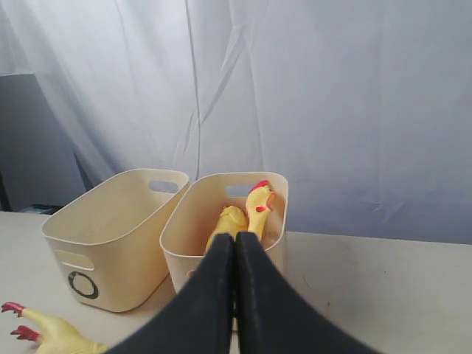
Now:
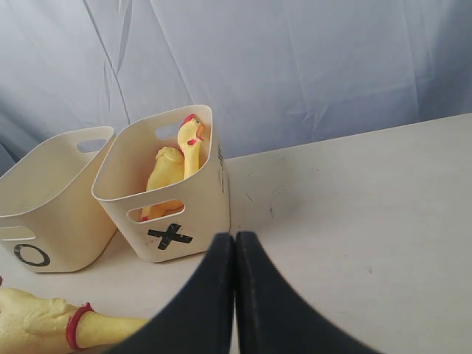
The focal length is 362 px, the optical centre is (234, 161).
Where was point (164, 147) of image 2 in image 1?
[231, 206]
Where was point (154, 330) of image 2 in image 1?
on the gripper
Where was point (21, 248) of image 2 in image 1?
[76, 275]
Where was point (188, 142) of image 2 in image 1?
[256, 208]
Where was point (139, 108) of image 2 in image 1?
[211, 158]
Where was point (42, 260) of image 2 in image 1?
[91, 292]
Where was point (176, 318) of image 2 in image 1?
on the gripper
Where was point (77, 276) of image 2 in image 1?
[118, 318]
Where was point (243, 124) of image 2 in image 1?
[308, 198]
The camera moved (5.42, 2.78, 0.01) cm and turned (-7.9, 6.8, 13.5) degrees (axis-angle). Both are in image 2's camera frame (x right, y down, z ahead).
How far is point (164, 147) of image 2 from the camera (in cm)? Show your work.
In image 1: (231, 206)
Lens distortion: small
With the camera's turn undone = (231, 206) rotated by (7.9, -6.8, -13.5) degrees = (193, 161)
Shift in x = 193 - 164 = 29 px
Pixels from centre = 193 - 234 = -41 px
Depth = (focal length * move right - pixels from centre * move ahead) / shift = (362 * 5.42 - (-41) * 0.01) / 29 = (1962.04 - (-0.41)) / 29 = 1962.45 / 29 = 67.7 cm
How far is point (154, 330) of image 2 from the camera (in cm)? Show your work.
In image 1: it moves with the camera, so can't triangulate
Depth: about 6.6 cm
